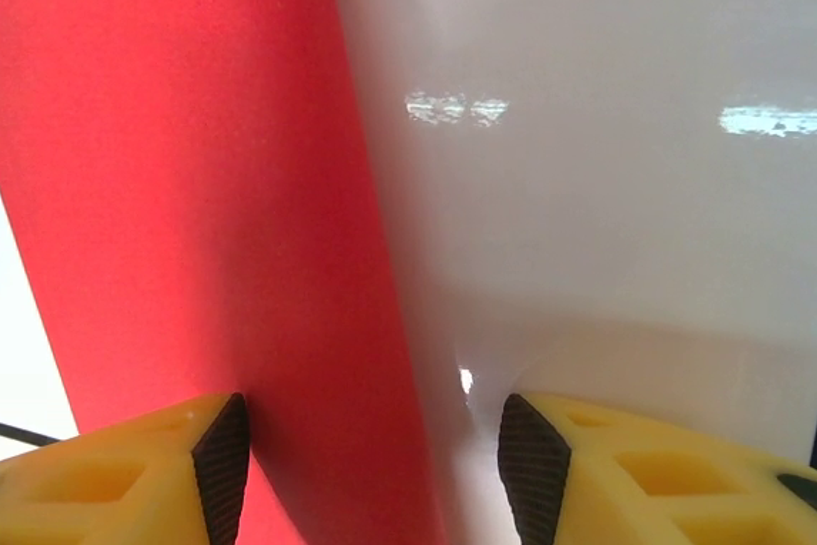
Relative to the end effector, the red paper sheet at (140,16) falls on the left.
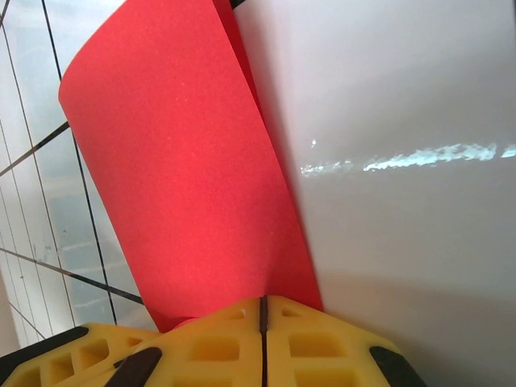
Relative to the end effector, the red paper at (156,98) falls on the left.
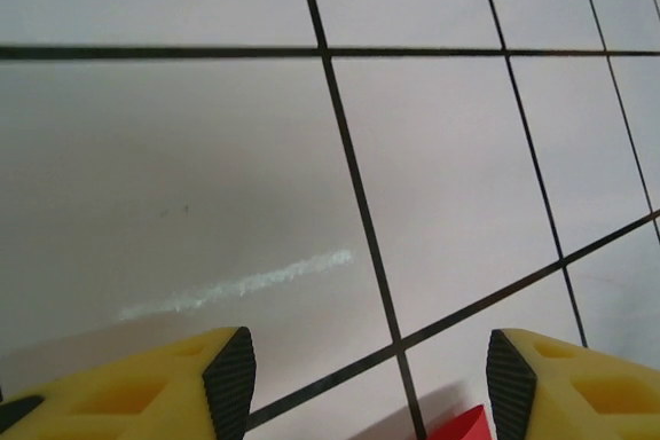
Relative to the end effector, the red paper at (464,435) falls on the right.
